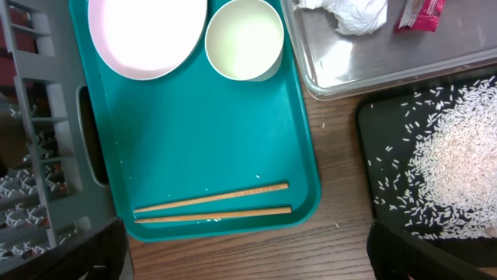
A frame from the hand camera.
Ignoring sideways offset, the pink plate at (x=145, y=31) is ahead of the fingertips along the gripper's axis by 31.3 centimeters.
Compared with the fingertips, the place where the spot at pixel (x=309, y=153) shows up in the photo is higher.
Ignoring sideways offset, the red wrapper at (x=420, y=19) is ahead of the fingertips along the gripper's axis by 18.3 centimeters.
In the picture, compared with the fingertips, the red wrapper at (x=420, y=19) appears higher.
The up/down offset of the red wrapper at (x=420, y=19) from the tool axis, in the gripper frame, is 7.6 centimeters up.
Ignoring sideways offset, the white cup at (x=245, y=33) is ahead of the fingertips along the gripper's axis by 18.9 centimeters.
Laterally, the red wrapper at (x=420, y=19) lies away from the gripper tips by 15.8 centimeters right.
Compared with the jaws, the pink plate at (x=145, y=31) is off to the left.
